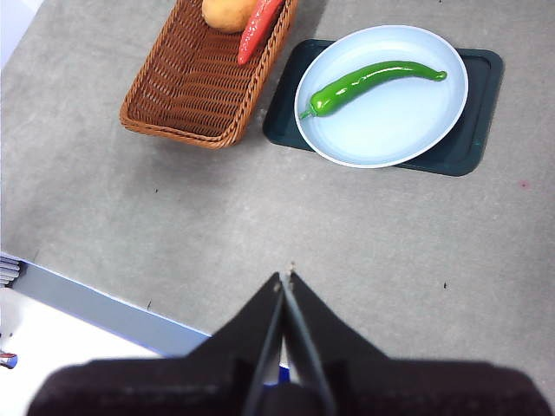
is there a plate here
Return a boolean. True
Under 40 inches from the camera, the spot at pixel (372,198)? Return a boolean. True
